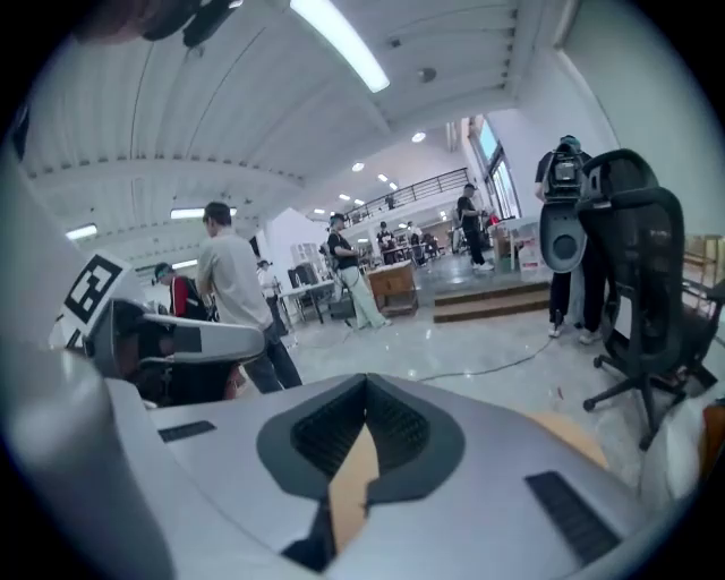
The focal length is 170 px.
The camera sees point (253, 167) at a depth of 204.5 centimeters.
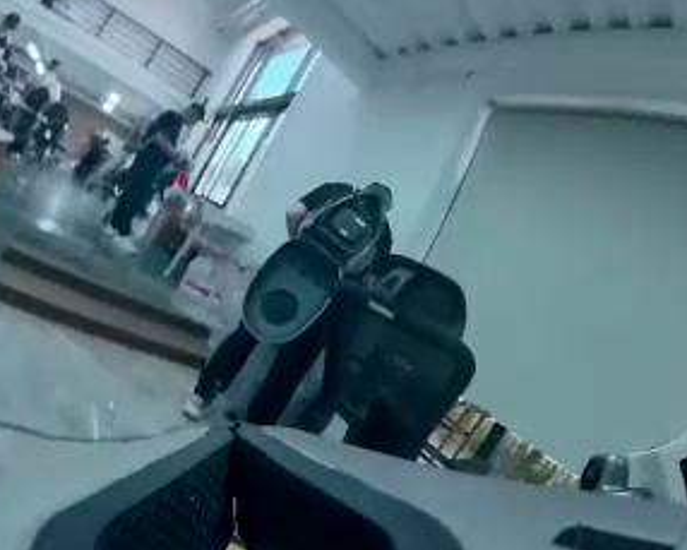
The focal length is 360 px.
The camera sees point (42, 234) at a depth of 196.3 centimeters.
